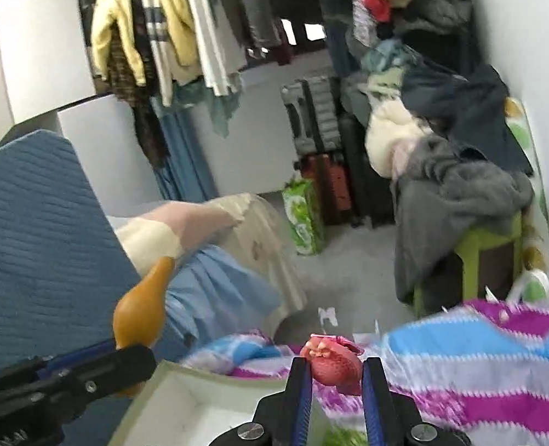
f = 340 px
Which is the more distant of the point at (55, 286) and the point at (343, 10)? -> The point at (343, 10)
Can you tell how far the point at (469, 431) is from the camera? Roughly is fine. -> About 0.3 m
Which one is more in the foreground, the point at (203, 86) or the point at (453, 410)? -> The point at (453, 410)
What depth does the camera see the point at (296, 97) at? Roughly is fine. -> About 1.7 m
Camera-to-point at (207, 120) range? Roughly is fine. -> About 2.6 m
